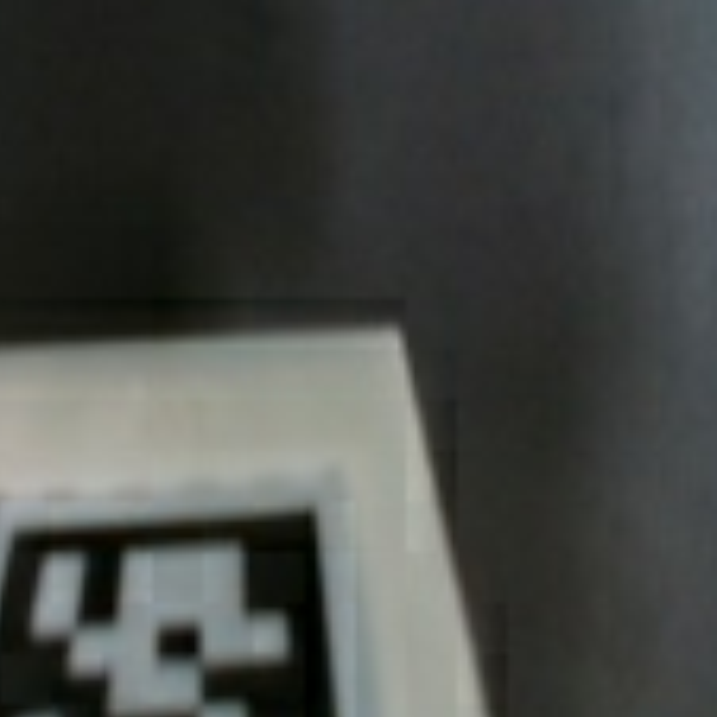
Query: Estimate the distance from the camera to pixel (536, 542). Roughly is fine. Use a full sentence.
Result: Pixel (536, 542) appears at a camera distance of 0.12m.
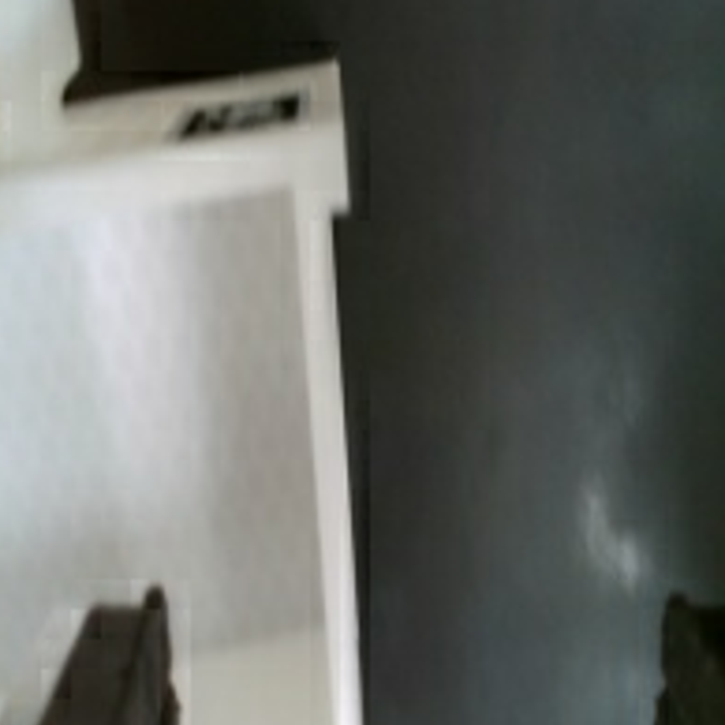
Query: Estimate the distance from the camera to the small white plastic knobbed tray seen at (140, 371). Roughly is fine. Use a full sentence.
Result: The small white plastic knobbed tray seen at (140, 371) appears at a camera distance of 0.14m.
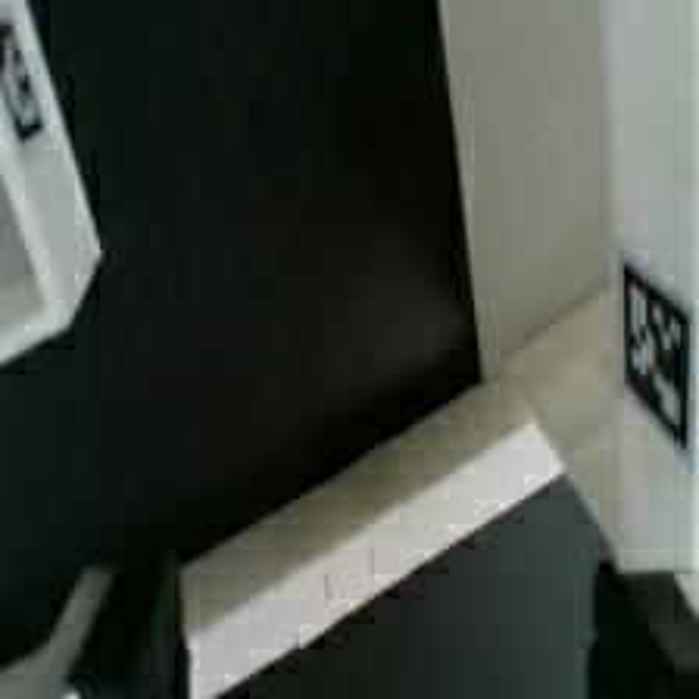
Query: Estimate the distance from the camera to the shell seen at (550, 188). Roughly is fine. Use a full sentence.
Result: The shell seen at (550, 188) appears at a camera distance of 0.22m.
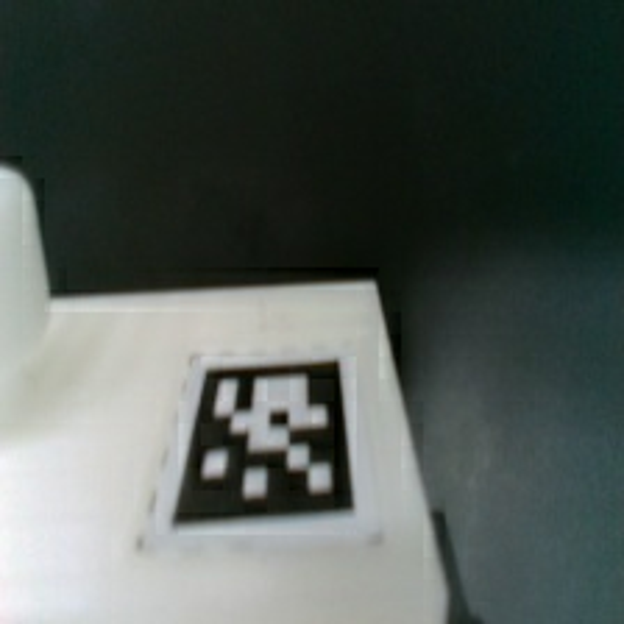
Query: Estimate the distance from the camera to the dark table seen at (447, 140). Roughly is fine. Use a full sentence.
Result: The dark table seen at (447, 140) appears at a camera distance of 0.08m.
